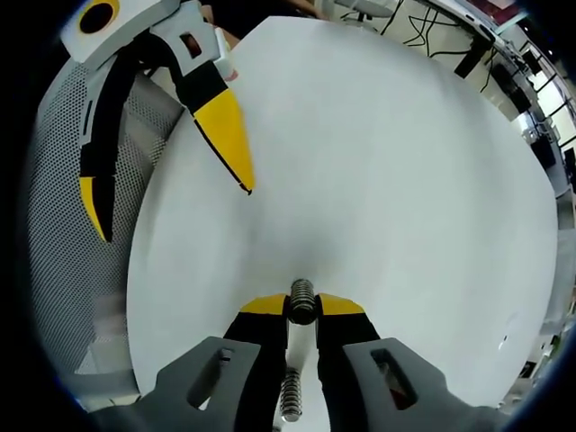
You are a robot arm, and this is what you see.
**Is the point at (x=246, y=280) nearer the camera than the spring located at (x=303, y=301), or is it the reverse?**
the spring located at (x=303, y=301)

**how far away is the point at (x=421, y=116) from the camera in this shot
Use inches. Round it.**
about 7 inches

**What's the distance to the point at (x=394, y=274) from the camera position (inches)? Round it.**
about 6 inches

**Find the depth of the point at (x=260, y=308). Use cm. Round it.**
about 9 centimeters

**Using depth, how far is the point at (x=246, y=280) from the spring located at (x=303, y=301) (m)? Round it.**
about 0.06 meters

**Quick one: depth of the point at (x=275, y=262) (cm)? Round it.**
about 14 centimeters

